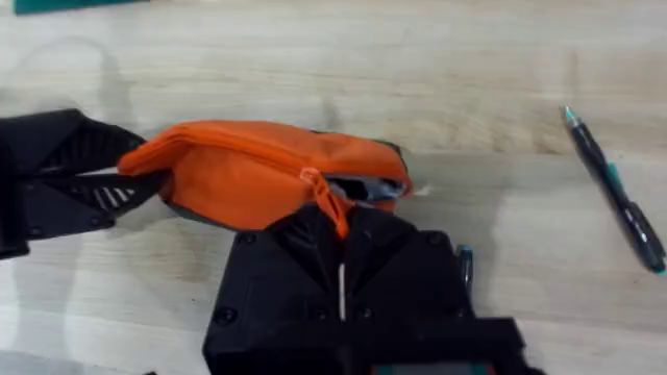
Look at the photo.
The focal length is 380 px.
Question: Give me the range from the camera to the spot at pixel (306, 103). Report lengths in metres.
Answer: Its depth is about 0.355 m.

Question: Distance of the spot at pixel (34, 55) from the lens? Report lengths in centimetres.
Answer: 40.7 cm or so.

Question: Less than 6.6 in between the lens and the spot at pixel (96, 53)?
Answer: no

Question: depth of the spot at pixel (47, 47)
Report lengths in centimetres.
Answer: That's 40.5 cm.

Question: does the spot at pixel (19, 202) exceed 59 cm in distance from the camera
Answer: no

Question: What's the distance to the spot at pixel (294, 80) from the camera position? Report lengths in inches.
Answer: Estimated at 14.1 in.

